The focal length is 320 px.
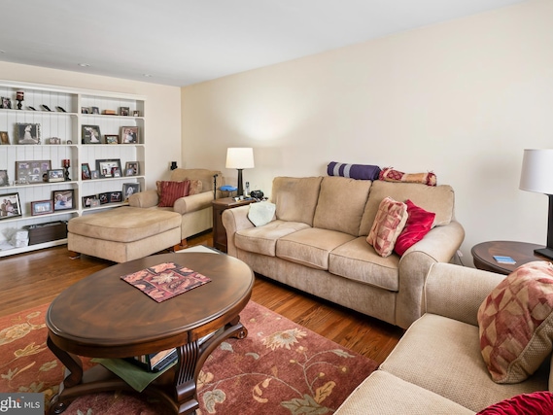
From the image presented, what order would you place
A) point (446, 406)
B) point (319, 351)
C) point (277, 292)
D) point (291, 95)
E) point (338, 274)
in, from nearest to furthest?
point (446, 406)
point (319, 351)
point (338, 274)
point (277, 292)
point (291, 95)

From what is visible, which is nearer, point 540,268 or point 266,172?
point 540,268

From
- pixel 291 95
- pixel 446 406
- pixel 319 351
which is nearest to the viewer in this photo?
pixel 446 406

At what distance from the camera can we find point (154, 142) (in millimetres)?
5265

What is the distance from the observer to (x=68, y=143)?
14.4ft

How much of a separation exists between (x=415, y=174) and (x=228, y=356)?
2157 millimetres

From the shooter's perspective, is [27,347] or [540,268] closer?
[540,268]

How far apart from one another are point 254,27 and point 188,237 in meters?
2.77

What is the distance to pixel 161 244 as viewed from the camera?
3788 mm

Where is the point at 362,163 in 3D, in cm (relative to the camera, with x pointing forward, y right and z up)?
(331, 90, 46)

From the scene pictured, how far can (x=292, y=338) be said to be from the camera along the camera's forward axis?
2.18 meters

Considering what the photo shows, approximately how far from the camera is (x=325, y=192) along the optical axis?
329cm

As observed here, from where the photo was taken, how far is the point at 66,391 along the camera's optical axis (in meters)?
1.61

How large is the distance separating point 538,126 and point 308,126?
7.04 ft

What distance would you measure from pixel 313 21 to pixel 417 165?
155 centimetres

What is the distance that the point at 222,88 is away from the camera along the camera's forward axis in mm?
4750

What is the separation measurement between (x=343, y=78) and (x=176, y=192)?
2.61 metres

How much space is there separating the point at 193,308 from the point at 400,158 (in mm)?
2362

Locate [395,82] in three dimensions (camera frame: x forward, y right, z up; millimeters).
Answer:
(3001, 1122, 1185)

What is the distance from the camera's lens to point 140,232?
3.49 m

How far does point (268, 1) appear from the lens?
7.62 feet

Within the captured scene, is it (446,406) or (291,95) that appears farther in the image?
(291,95)

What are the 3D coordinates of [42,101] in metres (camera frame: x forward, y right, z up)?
(4.20, -2.98, 1.35)
